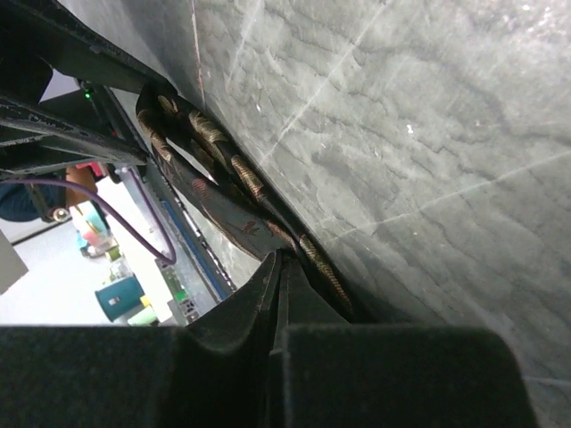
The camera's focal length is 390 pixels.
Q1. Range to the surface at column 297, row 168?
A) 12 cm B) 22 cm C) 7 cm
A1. A

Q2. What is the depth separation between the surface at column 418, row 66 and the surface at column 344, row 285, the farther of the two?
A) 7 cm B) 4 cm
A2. A

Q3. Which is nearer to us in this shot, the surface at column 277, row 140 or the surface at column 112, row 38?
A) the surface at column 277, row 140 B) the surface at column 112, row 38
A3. A

